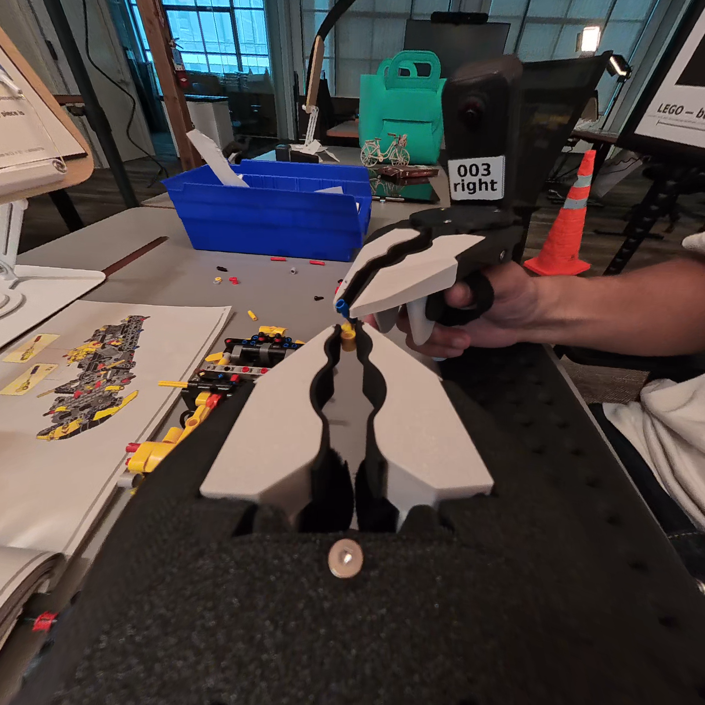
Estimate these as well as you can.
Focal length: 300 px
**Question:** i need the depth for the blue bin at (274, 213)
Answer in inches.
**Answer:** About 17.0 inches

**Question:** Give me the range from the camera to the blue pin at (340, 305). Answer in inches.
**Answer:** About 5.7 inches

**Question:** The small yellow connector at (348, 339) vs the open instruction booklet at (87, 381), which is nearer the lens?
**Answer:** The small yellow connector

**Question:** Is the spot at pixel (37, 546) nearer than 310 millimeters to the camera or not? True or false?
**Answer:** True

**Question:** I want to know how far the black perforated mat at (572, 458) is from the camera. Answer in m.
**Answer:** About 0.199 meters

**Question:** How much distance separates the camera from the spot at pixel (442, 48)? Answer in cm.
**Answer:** About 457.5 centimeters

